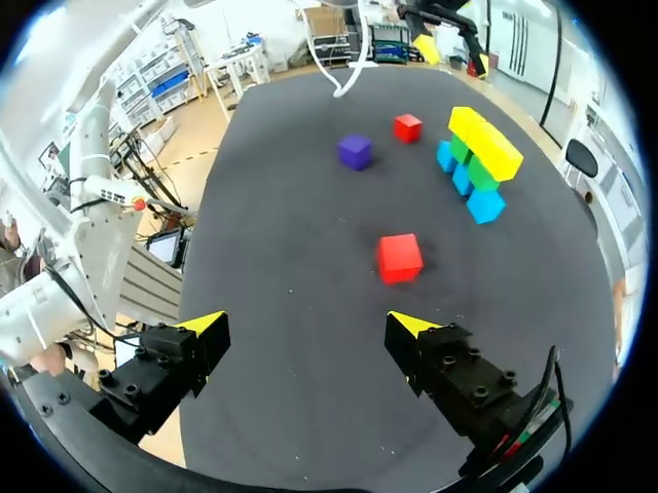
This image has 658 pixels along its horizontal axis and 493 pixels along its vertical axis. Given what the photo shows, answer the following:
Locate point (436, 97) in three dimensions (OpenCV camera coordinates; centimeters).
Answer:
(26.8, -31.7, 35.0)

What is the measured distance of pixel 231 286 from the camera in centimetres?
20.1

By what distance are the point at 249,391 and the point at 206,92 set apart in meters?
4.334

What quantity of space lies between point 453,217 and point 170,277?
63.2 cm

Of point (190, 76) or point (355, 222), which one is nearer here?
point (355, 222)

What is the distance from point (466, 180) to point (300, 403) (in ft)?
0.906

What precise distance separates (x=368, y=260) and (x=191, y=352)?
0.526 feet

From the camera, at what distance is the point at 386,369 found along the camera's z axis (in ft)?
0.463

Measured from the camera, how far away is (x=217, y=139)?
6.193 ft

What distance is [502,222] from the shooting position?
7.21 inches

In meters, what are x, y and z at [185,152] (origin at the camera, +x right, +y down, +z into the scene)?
(-1.402, -0.940, 1.910)

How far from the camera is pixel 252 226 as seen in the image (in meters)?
0.235

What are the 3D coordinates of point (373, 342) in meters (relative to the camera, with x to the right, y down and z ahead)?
(0.046, 0.082, 0.154)

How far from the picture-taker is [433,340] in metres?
0.062

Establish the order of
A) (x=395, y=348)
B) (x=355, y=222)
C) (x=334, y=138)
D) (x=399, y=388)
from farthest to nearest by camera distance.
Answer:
(x=334, y=138)
(x=355, y=222)
(x=399, y=388)
(x=395, y=348)

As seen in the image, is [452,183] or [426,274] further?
[452,183]

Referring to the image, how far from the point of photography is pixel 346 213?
0.223 metres

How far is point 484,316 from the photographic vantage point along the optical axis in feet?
0.464

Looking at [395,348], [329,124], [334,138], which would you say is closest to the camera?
[395,348]

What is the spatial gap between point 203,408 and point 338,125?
0.410 m

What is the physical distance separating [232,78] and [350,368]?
2.953 m

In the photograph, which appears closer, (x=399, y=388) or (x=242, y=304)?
(x=399, y=388)

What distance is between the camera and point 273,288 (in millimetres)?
193
